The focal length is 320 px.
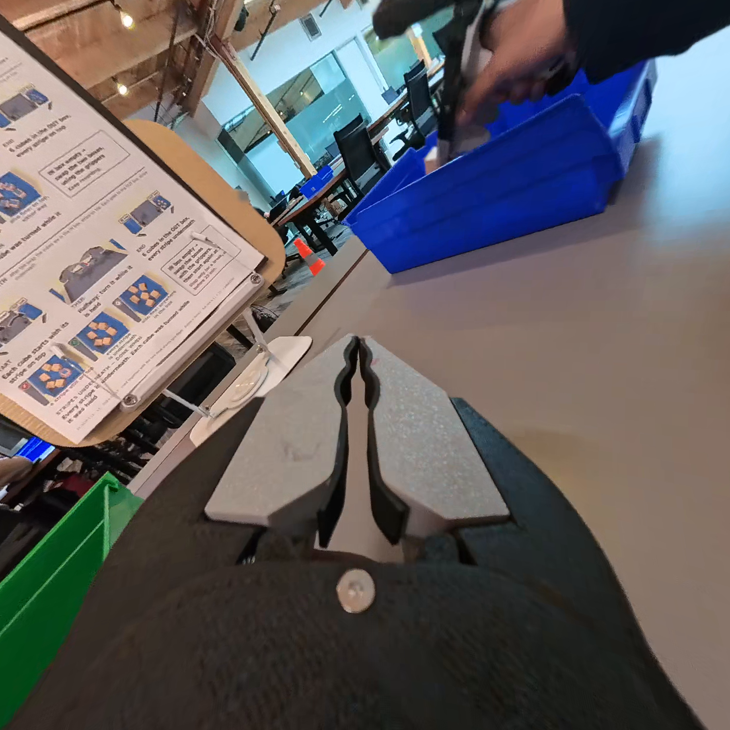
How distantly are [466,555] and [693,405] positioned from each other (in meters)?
0.164

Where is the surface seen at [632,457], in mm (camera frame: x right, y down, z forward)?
(125, 43, 151)

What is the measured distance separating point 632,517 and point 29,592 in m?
0.420

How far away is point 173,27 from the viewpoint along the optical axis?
13.257 ft

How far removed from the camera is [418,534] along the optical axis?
0.069m

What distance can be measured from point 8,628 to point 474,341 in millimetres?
433

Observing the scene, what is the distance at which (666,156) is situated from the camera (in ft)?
0.950

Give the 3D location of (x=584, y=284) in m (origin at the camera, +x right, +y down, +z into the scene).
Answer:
(0.164, -0.060, 0.242)

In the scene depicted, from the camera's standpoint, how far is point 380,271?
0.521m

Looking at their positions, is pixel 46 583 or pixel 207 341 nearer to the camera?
pixel 46 583

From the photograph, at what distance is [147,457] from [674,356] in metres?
3.739

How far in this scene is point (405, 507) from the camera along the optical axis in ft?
0.222

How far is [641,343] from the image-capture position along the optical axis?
186 mm

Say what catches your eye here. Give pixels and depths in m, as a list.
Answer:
- orange cone (310, 260): 1.993 m
- blue bin (495, 205): 0.321 m
- instruction board (81, 254): 0.335 m
- green bin (40, 564): 0.256 m
- grey table (557, 357): 0.213 m

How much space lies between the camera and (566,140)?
252mm

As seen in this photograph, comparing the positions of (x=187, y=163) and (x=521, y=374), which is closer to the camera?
(x=521, y=374)

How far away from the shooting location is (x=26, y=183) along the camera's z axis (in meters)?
0.322

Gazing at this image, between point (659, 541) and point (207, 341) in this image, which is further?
point (207, 341)
